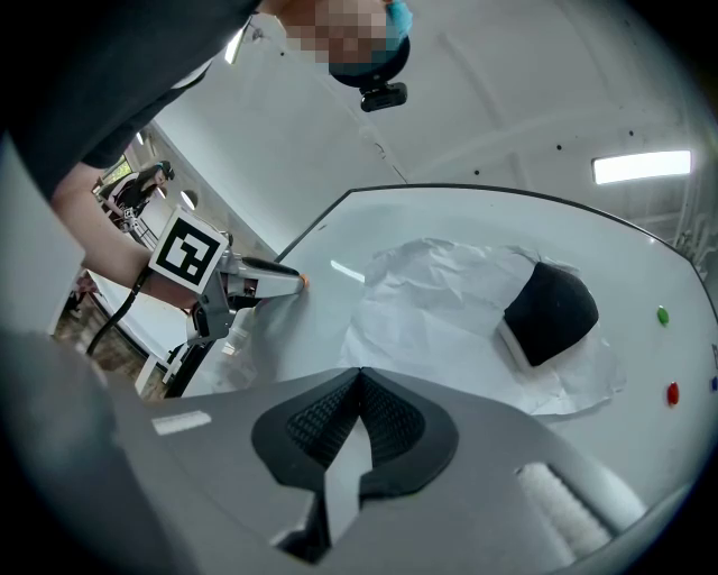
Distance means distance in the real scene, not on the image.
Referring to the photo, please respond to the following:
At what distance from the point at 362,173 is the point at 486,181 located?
1740mm

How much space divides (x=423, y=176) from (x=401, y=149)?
1.560 ft

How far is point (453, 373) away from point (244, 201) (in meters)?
3.609

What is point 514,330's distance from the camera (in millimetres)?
116

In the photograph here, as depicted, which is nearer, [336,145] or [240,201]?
[336,145]

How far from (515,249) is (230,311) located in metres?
0.394

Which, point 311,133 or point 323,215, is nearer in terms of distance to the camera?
point 323,215

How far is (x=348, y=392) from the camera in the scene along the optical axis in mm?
85

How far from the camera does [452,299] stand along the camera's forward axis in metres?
0.174

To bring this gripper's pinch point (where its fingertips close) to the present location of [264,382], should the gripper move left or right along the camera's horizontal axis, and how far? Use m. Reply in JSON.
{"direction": "left", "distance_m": 0.115}

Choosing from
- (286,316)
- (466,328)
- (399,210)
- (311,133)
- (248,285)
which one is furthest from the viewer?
(311,133)

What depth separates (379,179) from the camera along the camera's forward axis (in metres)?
2.295

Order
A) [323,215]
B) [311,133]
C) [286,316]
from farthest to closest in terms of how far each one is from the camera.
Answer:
1. [311,133]
2. [323,215]
3. [286,316]

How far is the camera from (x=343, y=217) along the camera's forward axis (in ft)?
1.298

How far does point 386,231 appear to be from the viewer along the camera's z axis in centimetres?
30.1

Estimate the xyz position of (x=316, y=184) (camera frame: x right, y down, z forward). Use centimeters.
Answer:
(-81.8, -181.2, 279.2)

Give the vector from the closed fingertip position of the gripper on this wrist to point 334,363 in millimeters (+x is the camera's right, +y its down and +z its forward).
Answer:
(-21, 32, 63)

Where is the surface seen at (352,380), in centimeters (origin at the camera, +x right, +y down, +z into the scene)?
(-0.5, 5.7, 9.2)

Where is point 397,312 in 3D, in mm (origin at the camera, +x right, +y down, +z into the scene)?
(39, 31, 177)

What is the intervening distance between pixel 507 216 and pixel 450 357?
284 millimetres

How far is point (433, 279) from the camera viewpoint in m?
0.191

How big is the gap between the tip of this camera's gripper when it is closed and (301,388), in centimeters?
4.3

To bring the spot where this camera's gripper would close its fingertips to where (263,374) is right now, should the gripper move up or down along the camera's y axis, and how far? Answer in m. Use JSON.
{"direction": "down", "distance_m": 0.064}

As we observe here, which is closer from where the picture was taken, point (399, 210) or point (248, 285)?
point (248, 285)

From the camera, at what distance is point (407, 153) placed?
1888mm

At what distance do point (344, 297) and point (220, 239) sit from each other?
163 mm

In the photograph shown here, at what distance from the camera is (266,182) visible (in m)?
2.596
